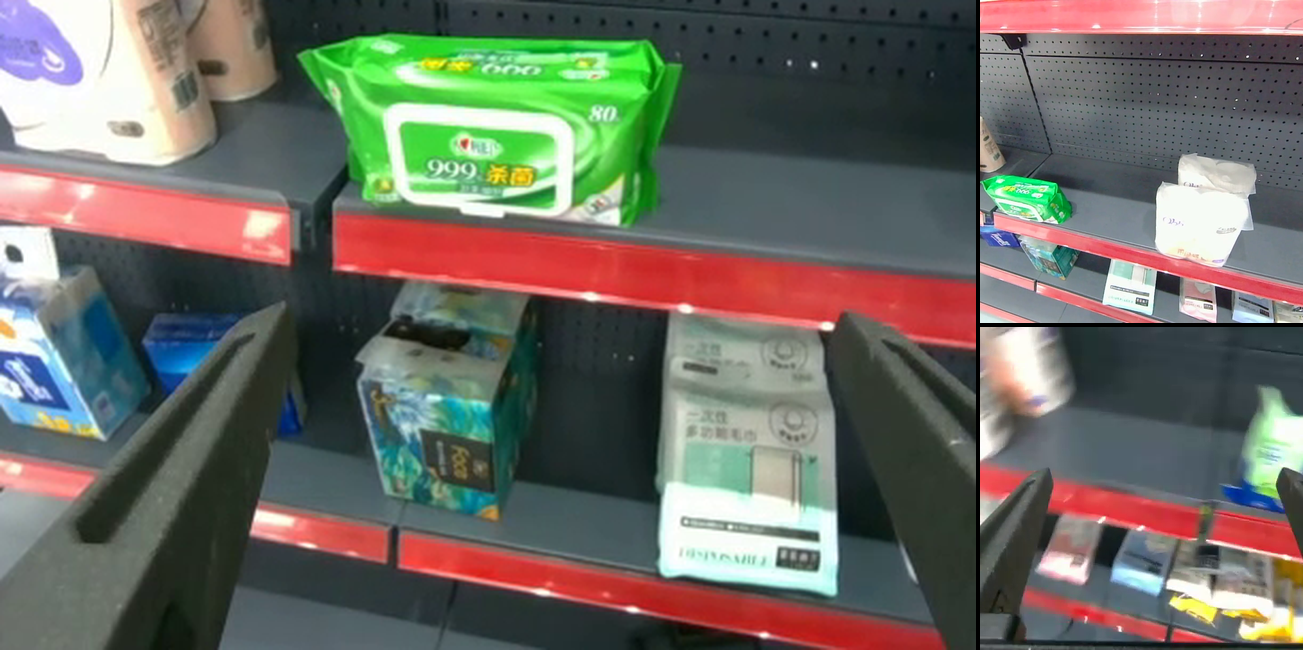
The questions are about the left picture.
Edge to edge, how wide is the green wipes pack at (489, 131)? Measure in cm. 10.5
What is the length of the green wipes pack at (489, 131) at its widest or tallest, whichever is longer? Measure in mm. 195
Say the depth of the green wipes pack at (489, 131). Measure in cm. 40.5
